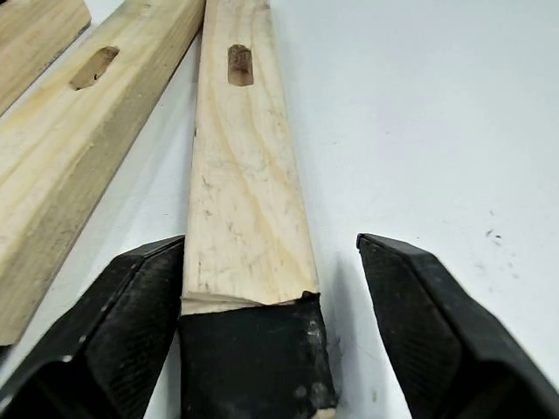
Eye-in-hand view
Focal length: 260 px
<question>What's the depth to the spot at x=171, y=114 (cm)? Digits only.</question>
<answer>13.7</answer>
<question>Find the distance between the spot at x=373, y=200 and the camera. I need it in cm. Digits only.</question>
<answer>12.1</answer>
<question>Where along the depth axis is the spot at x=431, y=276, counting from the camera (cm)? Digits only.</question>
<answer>6.3</answer>
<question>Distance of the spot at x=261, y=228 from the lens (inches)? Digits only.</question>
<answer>3.3</answer>
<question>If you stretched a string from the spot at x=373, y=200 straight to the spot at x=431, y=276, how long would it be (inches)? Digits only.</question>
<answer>2.5</answer>
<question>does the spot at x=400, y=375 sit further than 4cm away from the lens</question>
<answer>Yes.</answer>
